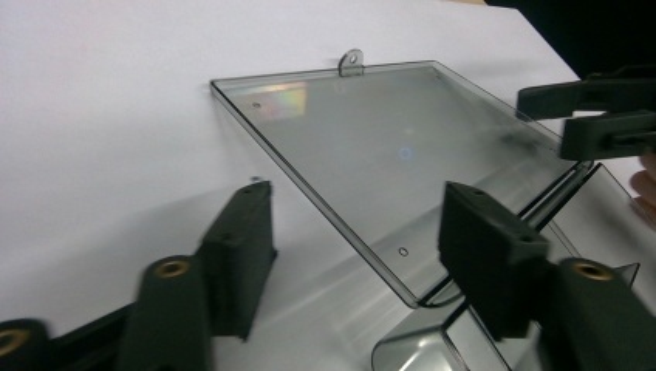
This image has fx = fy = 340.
Assess if the spot at column 119, row 277 is at a larger distance from the camera than the spot at column 302, row 257. (Y/N)
N
Does the spot at column 87, row 201 fall at a range of less than 0.2 metres from the camera? (Y/N)
Y
What depth does the camera see the spot at column 401, row 228 at?
Looks like 0.163 metres.
Given the spot at column 548, row 288 and the spot at column 229, row 342, return the one farther from the camera.
The spot at column 229, row 342 is farther.
How far do you reckon the spot at column 119, row 277 is from the spot at column 302, row 257?
Straight line: 0.061 metres.
Measure the straight-line distance from the spot at column 548, row 288 to the spot at column 87, row 201.
Around 0.128 metres.
Say the depth of the spot at column 409, row 340.
The depth is 0.101 metres.
How far is the spot at column 229, row 342 from the spot at column 401, row 228?
Around 0.092 metres.
